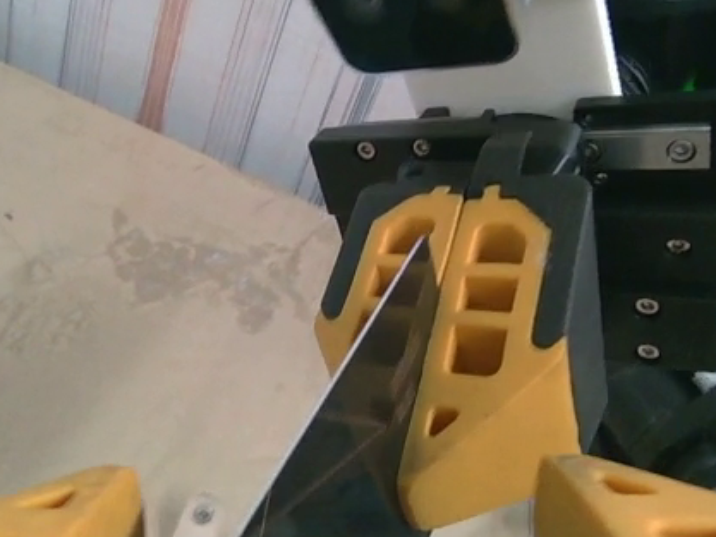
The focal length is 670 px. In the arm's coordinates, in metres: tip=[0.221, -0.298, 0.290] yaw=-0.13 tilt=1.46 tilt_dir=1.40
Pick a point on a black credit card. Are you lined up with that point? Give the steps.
Black credit card: pixel (333, 522)
Going straight down, the gripper lands at: (327, 494)
Error right in the picture ≈ 0.004 m
Error up in the picture ≈ 0.001 m
Picture right, in the arm's axes = (cos(yaw), sin(yaw)) = (cos(-0.13), sin(-0.13)) = (0.992, -0.130)
Picture up, in the arm's axes = (-sin(yaw), cos(yaw)) = (0.130, 0.992)
Move = error right × picture right + error up × picture up = 0.004 × (0.992, -0.130) + 0.001 × (0.130, 0.992) = (0.004, 0.000) m
Goal = tip + move = (0.221, -0.298) + (0.004, 0.000) = (0.225, -0.298) m
Length of the move = √(0.004² + 0.000²) = 0.004 m
Lined up (within 0.02 m)? 0.004 < 0.02, so yes
